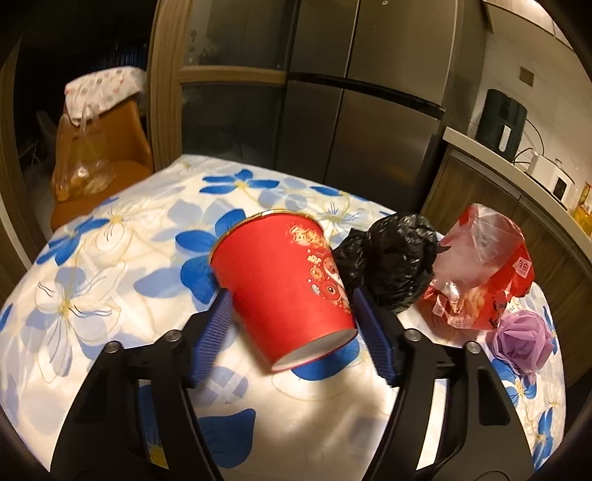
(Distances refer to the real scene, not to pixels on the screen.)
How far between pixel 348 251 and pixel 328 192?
0.184m

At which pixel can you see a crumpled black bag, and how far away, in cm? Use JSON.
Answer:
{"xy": [395, 259], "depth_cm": 12.4}

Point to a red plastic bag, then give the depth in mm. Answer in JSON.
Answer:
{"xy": [484, 270], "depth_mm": 120}

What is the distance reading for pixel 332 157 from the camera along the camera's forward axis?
0.838 metres

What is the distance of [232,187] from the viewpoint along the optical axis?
28.0 cm

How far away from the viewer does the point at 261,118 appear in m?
1.013

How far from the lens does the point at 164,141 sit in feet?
2.449

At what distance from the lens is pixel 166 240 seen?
182 mm

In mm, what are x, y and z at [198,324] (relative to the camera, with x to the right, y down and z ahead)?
(-39, 36, 82)

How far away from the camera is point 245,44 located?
28.42 inches

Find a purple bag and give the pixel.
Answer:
[522,340]

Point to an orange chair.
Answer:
[107, 147]

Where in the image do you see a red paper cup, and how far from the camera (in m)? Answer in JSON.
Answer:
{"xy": [281, 281], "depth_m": 0.104}

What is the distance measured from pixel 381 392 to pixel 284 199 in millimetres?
230

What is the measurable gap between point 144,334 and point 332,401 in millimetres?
123

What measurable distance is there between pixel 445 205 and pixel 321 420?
0.808 m

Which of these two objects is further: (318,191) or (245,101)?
(245,101)

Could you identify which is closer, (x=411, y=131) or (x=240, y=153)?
(x=411, y=131)

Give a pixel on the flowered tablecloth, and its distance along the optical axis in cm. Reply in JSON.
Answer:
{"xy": [110, 265], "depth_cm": 14.3}

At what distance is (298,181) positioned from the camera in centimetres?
33.2

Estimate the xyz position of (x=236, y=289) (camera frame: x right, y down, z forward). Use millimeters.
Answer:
(-30, 28, 114)

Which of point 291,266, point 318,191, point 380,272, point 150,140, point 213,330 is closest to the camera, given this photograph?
point 213,330

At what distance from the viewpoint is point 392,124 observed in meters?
0.604
